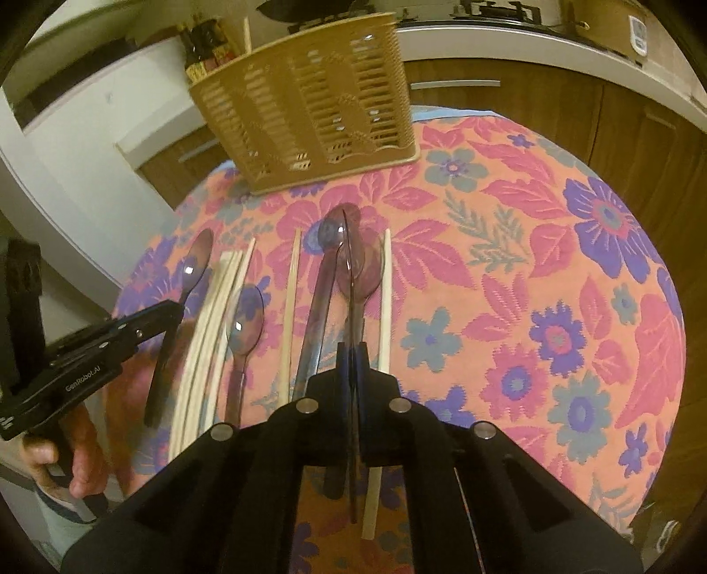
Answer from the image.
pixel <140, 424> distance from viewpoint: 16.4 cm
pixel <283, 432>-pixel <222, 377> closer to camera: pixel <283, 432>
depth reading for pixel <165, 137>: 39.1 cm
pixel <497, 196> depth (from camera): 18.8 cm
